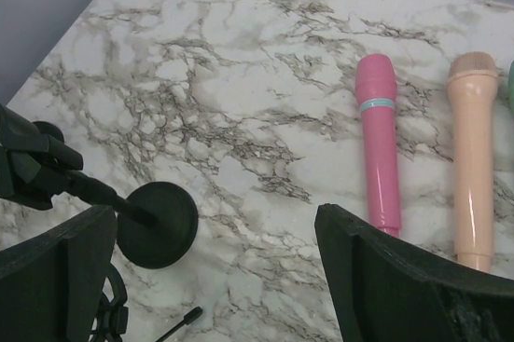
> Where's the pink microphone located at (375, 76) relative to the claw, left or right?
right
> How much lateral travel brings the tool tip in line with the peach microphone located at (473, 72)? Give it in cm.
right 25.7 cm
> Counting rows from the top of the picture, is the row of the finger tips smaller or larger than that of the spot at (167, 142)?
larger
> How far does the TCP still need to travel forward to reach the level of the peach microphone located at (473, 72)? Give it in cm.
22.8 cm
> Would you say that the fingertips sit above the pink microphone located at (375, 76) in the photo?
no
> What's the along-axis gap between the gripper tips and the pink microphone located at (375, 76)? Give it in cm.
25.5 cm
